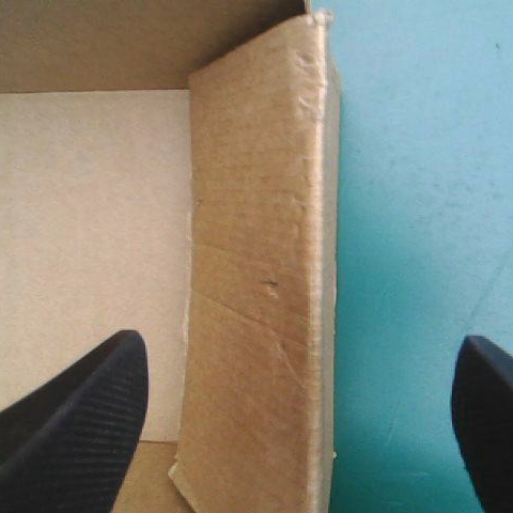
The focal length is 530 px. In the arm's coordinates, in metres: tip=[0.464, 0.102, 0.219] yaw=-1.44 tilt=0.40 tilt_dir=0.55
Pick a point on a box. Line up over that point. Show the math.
Box: pixel (126, 198)
Going straight down, the gripper lands at: (342, 298)
Offset right in the image ≈ -0.110 m
Offset up in the image ≈ 0.048 m
Image right, in the arm's axes = (cos(yaw), sin(yaw)) = (cos(-1.44), sin(-1.44)) = (0.130, -0.991)
Image up, in the arm's axes = (-sin(yaw), cos(yaw)) = (0.991, 0.130)
Move = offset right * image right + offset up * image up = -0.110 * (0.130, -0.991) + 0.048 * (0.991, 0.130) = (0.033, 0.115) m
New position = tip + move = (0.464, 0.102) + (0.033, 0.115) = (0.497, 0.217) m
Length of the move = sqrt(0.033^2 + 0.115^2) = 0.120 m
Already lined up (within 0.02 m)? 0.120 >= 0.02, so no
